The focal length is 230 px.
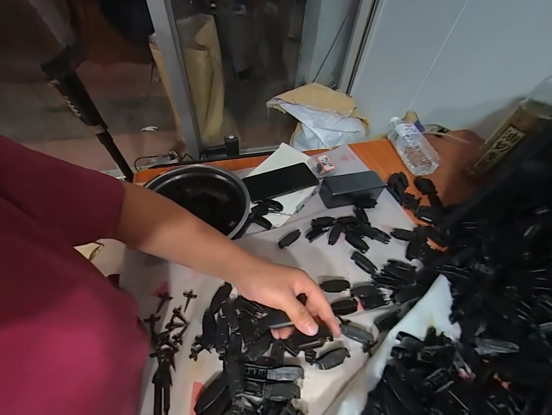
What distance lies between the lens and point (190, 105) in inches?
46.27

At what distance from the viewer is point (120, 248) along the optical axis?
17.65 inches

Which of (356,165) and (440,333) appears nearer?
(440,333)

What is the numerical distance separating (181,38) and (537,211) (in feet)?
4.059

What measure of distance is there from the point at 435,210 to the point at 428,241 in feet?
0.256

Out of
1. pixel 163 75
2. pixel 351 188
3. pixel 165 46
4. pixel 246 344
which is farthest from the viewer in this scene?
pixel 163 75

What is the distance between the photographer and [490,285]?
1.193 feet

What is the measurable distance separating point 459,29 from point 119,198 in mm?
1019

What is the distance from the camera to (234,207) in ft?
1.599

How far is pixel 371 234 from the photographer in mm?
458

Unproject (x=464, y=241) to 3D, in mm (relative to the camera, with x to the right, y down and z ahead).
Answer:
(336, 60, 416)

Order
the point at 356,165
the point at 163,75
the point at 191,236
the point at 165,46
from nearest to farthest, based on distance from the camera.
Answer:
1. the point at 191,236
2. the point at 356,165
3. the point at 165,46
4. the point at 163,75

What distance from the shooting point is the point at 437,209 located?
0.489m

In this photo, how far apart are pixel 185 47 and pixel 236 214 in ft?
2.978

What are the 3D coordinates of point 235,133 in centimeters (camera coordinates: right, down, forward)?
(-24.2, -43.9, 138.8)

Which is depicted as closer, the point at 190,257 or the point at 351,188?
the point at 190,257

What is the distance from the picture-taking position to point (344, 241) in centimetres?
45.6

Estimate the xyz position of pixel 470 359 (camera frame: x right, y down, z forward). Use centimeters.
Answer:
(27.9, 21.7, 33.5)

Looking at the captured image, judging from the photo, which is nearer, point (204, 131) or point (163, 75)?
point (163, 75)

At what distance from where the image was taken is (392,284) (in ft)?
1.310

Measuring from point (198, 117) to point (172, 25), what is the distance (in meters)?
0.397

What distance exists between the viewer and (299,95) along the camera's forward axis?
3.602 ft

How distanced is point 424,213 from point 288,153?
0.329m
